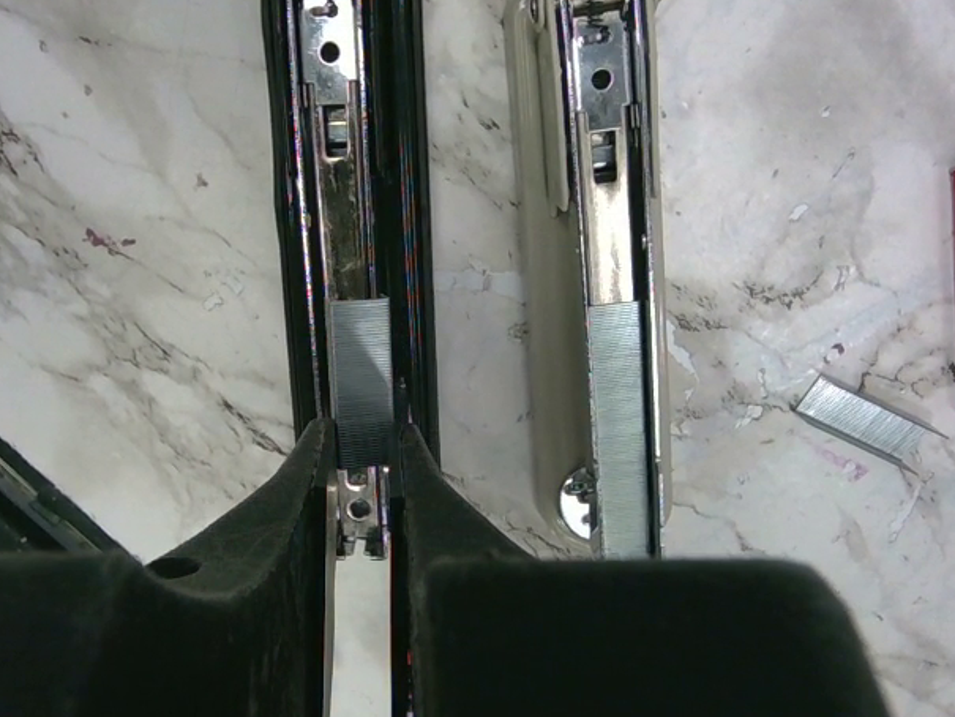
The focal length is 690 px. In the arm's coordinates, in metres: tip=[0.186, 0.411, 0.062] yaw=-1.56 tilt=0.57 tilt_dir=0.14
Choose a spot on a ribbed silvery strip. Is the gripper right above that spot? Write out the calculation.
Ribbed silvery strip: pixel (360, 318)
Where the gripper would land: (391, 365)
Offset right in the picture ≈ -0.001 m
Offset up in the picture ≈ 0.027 m
Picture right, in the arm's axes = (cos(yaw), sin(yaw)) = (cos(-1.56), sin(-1.56)) = (0.011, -1.000)
Picture up, in the arm's axes = (-sin(yaw), cos(yaw)) = (1.000, 0.011)
Move = offset right × picture right + offset up × picture up = -0.001 × (0.011, -1.000) + 0.027 × (1.000, 0.011) = (0.027, 0.001) m
Target = tip + move = (0.186, 0.411) + (0.027, 0.001) = (0.213, 0.412) m
Length of the move = √(0.027² + 0.001²) = 0.027 m
Lined up (within 0.02 m)? 0.027 ≥ 0.02, so no
